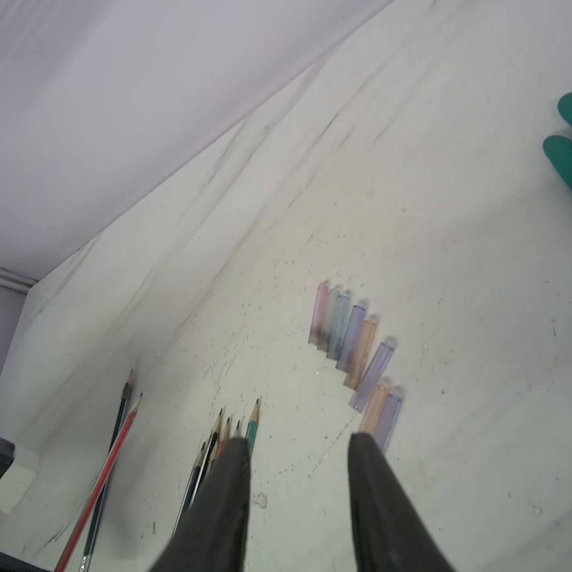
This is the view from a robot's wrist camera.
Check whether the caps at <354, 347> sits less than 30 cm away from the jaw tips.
Yes

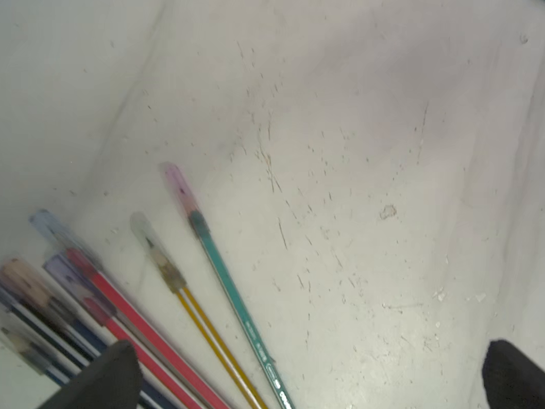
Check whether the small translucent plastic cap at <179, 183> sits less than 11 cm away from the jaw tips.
No

